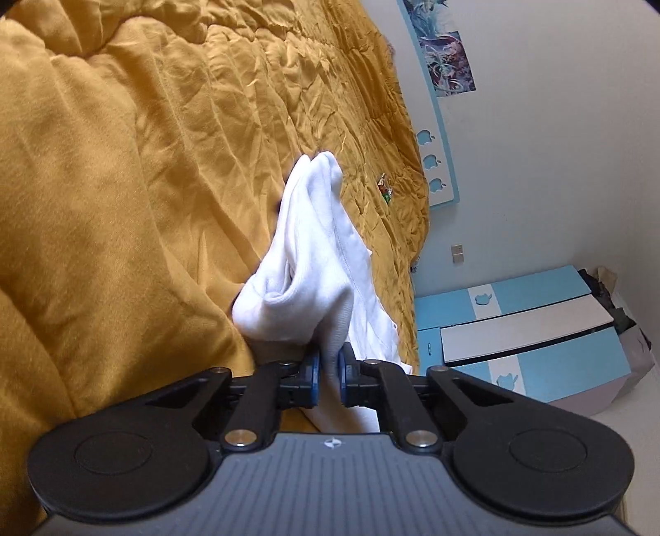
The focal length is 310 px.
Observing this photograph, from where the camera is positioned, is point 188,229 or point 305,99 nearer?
point 188,229

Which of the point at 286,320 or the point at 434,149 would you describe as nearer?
the point at 286,320

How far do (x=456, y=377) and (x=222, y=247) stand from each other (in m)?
0.123

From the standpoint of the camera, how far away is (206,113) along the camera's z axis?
148 mm

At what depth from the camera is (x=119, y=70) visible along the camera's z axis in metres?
0.080

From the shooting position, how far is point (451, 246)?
2.310m

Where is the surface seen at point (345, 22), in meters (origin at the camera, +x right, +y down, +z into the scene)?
(0.062, -1.109, 1.014)

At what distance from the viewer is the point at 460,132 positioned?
1755 mm

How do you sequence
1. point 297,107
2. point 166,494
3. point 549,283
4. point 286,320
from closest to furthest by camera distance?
point 166,494
point 286,320
point 297,107
point 549,283

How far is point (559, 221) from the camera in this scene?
198.8 cm

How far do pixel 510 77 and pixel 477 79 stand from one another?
248 millimetres

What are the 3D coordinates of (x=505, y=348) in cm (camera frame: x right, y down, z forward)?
(118.6, 50.3, 183.3)

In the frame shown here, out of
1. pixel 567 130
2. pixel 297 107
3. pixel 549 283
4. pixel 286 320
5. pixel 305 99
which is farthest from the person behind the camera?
pixel 549 283

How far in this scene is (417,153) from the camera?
5.388 feet

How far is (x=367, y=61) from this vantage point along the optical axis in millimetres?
1182

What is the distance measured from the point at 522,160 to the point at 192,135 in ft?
7.532

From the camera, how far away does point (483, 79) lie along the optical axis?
1500 mm

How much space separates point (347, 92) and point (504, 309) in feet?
6.619

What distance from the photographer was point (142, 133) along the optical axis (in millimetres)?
97

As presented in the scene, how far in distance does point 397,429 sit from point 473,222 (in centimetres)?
238.2

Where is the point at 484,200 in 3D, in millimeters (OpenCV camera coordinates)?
(1121, -548, 2026)

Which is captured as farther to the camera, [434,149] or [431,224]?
[431,224]

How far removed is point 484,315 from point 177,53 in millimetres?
2484
